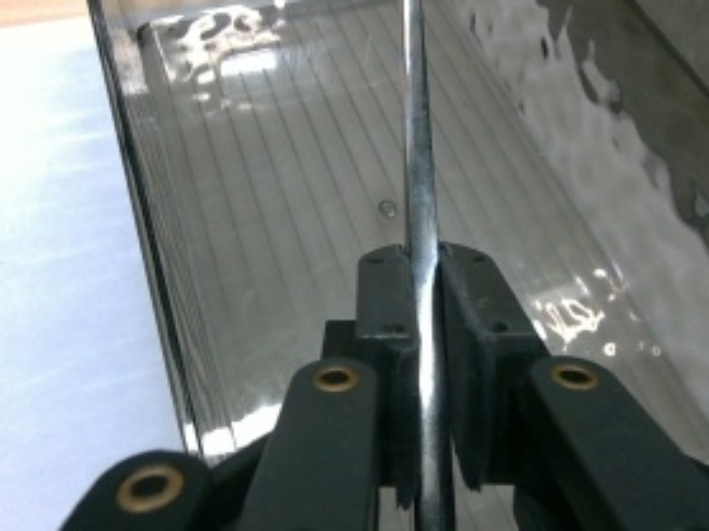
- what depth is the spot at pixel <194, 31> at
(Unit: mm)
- The camera is 247 mm from the spot at pixel <194, 31>.
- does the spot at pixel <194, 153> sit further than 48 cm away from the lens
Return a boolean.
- false
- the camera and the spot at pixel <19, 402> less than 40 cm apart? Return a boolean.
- true
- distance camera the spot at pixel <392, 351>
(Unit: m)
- It's about 0.079 m away.
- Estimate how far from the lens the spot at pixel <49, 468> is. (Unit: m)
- It's about 0.163 m away.
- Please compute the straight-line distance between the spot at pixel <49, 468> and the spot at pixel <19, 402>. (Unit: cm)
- roughly 2.3 cm
